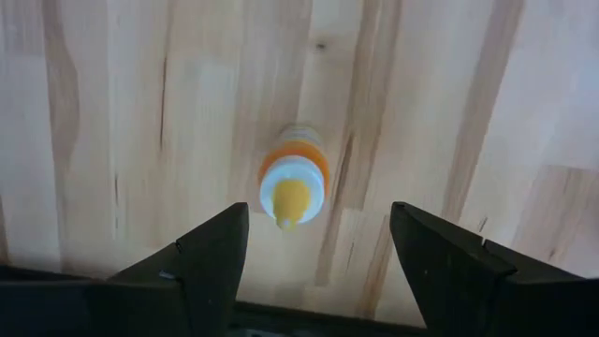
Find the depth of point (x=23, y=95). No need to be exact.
~0.22 m
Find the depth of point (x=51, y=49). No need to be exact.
~0.21 m
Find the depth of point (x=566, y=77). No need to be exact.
~0.20 m
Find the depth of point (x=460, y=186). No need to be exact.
~0.22 m
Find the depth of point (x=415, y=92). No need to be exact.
~0.21 m
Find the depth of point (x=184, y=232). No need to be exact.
~0.24 m
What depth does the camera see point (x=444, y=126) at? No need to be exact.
~0.21 m
